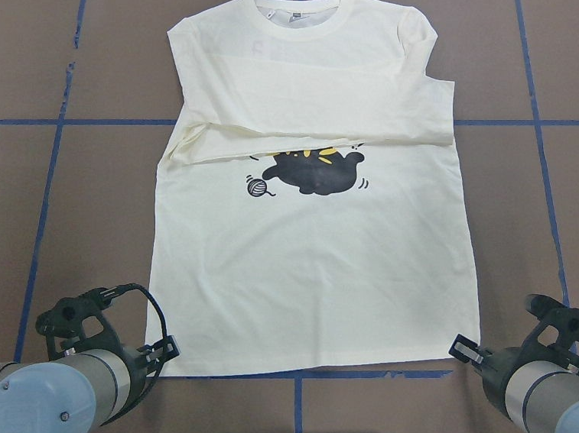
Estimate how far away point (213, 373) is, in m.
0.76
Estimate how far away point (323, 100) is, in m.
0.91
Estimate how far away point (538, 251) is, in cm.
82.5
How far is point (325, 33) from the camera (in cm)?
96.2
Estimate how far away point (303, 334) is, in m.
0.78
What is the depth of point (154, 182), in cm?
85.8
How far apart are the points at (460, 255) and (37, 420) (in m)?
0.60
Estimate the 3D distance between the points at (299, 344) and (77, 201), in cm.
41.7
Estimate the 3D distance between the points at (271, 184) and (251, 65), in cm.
22.5
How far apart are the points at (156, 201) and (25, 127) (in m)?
0.27
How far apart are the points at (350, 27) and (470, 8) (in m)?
0.23
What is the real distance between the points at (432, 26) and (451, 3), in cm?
6.8
